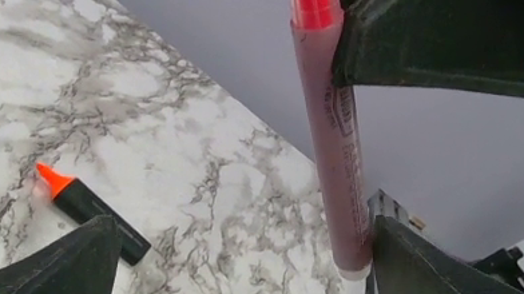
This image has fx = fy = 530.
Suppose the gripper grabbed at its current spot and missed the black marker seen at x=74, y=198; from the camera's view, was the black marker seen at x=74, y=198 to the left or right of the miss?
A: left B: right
A: left
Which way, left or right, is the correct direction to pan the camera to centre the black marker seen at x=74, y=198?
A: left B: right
A: left
